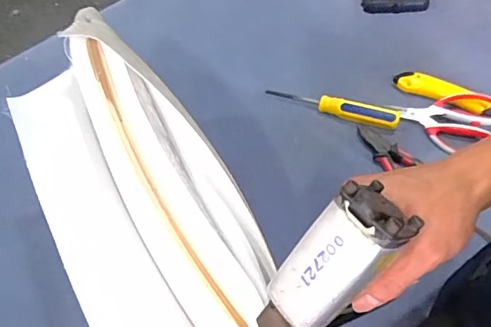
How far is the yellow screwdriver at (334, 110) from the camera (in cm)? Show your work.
Edges: (265, 92), (400, 121)
Physical size parallel to the image plane ≈ 20.3 cm
Size in pixels = sqrt((400 - 265)^2 + (121 - 92)^2) = 138 px
Focal length ≈ 460 px
Distance = focal length * physical size / size in pixels = 460 * 20.3 / 138 = 67.7 cm
